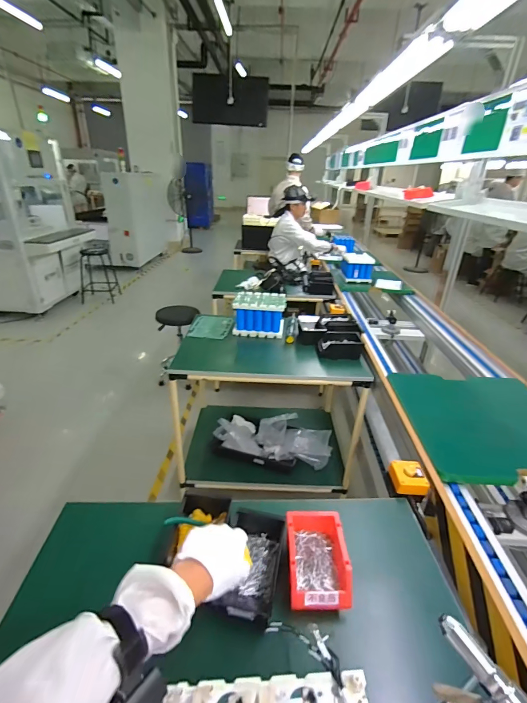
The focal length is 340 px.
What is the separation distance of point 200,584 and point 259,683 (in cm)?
12.7

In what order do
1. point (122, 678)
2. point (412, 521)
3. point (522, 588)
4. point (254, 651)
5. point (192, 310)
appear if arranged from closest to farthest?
point (122, 678), point (254, 651), point (522, 588), point (412, 521), point (192, 310)

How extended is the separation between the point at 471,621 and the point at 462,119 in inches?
104.55

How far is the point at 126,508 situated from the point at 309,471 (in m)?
1.26

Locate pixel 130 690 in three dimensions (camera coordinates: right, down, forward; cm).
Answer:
(-13.7, 35.1, 35.3)

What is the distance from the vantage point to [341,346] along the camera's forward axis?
157.1cm

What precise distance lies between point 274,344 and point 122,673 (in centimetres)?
146.3

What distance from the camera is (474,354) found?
1.76m

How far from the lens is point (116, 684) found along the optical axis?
1.100 feet

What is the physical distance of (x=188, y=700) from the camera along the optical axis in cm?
40.0

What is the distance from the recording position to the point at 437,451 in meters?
1.38

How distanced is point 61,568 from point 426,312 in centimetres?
228.4

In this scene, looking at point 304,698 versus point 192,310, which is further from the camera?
point 192,310

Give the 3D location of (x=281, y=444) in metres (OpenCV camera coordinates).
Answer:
(0.100, 0.519, 1.904)

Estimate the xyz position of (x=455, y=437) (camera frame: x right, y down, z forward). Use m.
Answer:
(0.752, 0.337, 1.339)

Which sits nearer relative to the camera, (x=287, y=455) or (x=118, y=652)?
(x=118, y=652)

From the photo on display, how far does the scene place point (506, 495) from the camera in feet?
4.59

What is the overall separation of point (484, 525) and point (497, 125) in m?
2.12

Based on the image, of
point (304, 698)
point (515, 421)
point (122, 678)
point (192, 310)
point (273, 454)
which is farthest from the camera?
point (192, 310)

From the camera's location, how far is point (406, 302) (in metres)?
2.67

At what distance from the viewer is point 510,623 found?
1.934 feet

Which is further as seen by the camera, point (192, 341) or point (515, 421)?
point (192, 341)

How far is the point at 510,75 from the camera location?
1723 mm
